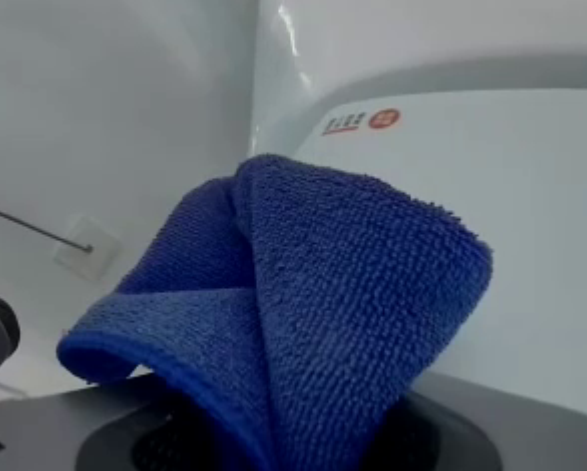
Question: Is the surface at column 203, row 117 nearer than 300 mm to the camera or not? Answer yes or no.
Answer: no

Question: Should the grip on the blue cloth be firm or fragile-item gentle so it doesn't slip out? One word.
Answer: Firm

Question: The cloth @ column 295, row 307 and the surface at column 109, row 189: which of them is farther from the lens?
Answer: The surface at column 109, row 189, I'd say.

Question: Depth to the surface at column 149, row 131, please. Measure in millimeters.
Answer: The camera is 536 mm from the surface at column 149, row 131.

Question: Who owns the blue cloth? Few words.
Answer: Can't tell from the photo.

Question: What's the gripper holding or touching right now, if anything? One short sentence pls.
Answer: It's holding a folded blue cloth.

